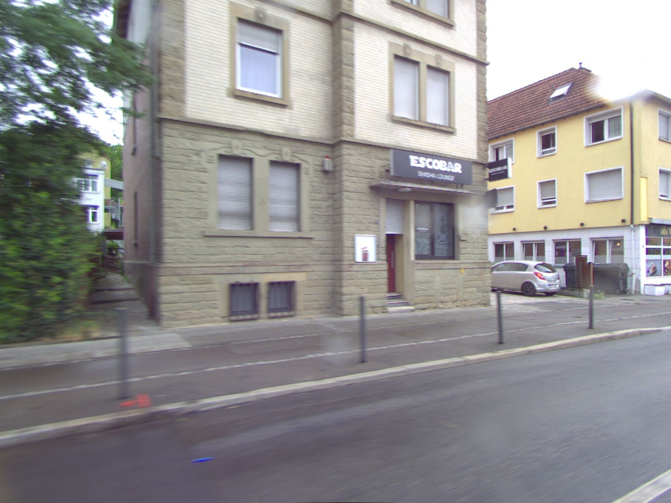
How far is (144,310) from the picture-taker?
10.5 metres

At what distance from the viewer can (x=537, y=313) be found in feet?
37.1

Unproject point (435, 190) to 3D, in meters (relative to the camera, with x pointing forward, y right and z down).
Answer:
(12.65, 3.10, -1.82)

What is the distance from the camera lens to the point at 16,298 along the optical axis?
750 centimetres

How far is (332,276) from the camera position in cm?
1122

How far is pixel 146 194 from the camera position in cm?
1137

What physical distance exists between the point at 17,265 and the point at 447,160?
1060 cm

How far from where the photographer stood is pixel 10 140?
7849 mm

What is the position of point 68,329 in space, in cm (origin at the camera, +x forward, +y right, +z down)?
(800, -509, 143)

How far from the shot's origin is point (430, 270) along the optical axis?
12.4m

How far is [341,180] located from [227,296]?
13.3 ft

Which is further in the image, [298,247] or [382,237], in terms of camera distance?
[382,237]

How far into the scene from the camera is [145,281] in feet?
35.7

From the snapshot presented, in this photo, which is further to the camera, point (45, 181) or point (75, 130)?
point (75, 130)

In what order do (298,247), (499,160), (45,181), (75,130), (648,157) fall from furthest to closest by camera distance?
(648,157)
(499,160)
(298,247)
(75,130)
(45,181)

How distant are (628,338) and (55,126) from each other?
12067mm

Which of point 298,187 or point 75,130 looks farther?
point 298,187

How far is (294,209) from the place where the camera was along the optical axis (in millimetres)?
10988

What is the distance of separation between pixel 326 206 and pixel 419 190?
2981 millimetres

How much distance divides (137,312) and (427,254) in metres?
8.18

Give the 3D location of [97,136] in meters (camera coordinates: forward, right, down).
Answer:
(9.98, -5.64, -2.63)

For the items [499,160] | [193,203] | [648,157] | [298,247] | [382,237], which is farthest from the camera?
[648,157]

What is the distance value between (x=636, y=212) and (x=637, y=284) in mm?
3249
